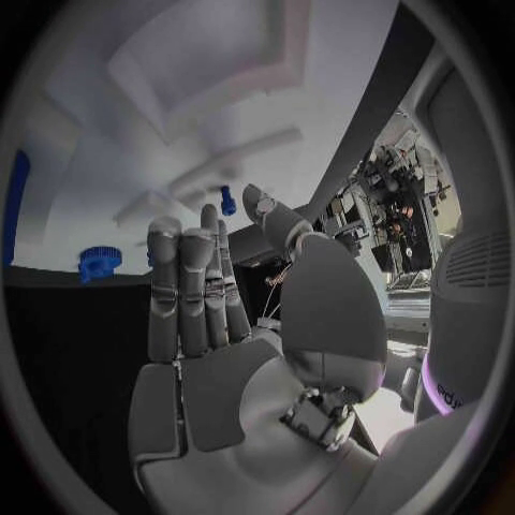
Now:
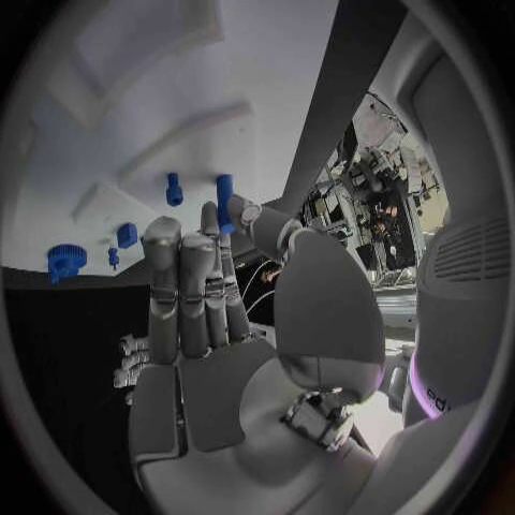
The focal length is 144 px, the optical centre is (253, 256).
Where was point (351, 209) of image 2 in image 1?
[367, 209]
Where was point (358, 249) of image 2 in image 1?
[374, 250]
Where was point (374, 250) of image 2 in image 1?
[390, 251]
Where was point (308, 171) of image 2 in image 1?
[335, 181]
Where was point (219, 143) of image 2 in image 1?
[268, 161]
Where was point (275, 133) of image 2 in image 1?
[314, 153]
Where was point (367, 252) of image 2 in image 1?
[383, 253]
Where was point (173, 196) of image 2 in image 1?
[227, 208]
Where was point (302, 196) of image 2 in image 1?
[325, 202]
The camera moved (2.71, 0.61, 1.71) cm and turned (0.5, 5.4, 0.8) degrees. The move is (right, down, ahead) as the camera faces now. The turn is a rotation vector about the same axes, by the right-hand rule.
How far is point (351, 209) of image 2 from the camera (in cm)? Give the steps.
Same point in image 1: (367, 209)
Lens distortion: too large to triangulate
Depth ≈ 244.8 cm
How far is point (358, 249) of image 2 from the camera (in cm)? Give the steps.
Same point in image 1: (374, 250)
Lens distortion: too large to triangulate
Depth ≈ 244.3 cm
